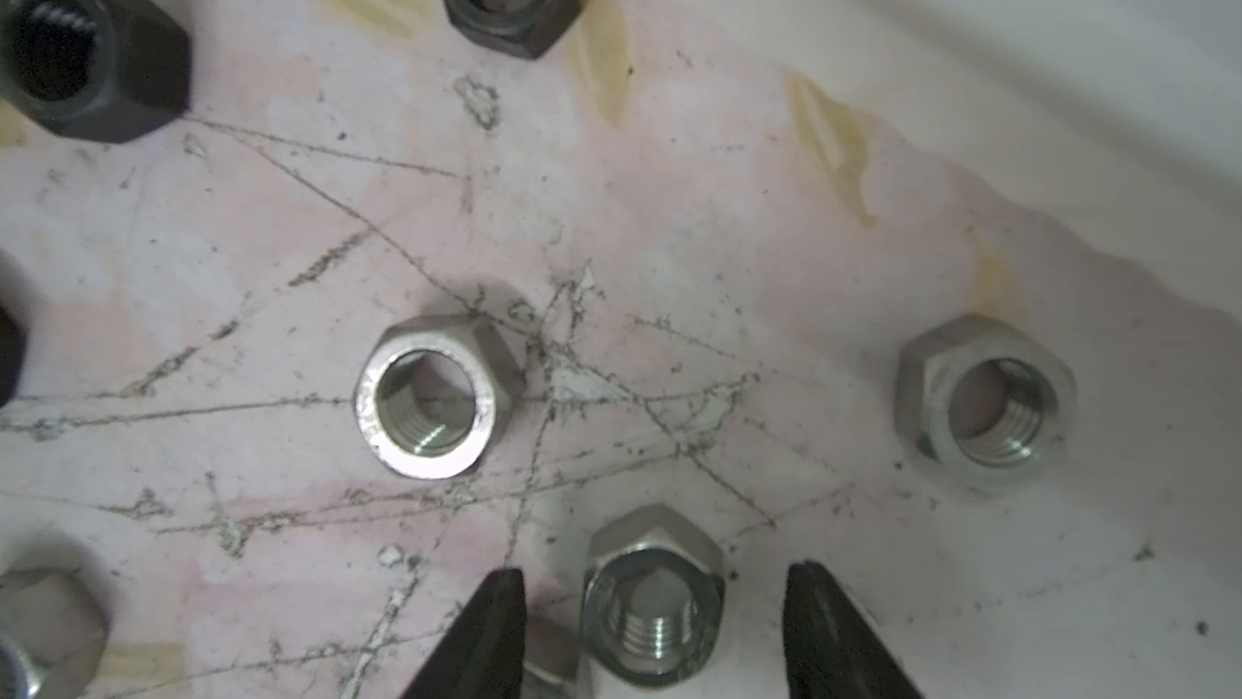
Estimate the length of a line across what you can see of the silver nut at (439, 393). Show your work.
Real span: about 2.4 cm
Edge pixels: (373, 352), (500, 431)
Span in pixels = sqrt((500 - 373)^2 + (431 - 352)^2) = 150 px
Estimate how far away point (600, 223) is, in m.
0.104
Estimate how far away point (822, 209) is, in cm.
10.3
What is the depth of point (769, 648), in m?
0.108
